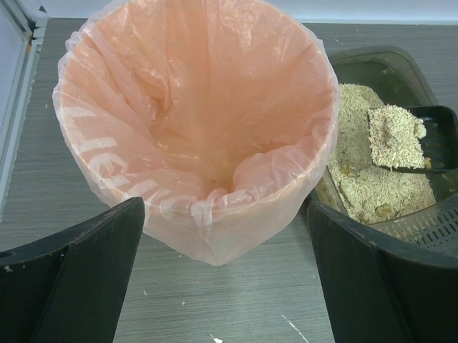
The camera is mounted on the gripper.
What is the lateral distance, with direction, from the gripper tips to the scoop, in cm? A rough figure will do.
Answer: right 29
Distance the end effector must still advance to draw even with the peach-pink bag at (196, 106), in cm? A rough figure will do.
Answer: 23
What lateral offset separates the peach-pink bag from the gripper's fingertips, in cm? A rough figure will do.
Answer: left 4
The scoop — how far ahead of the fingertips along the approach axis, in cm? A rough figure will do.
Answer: 19
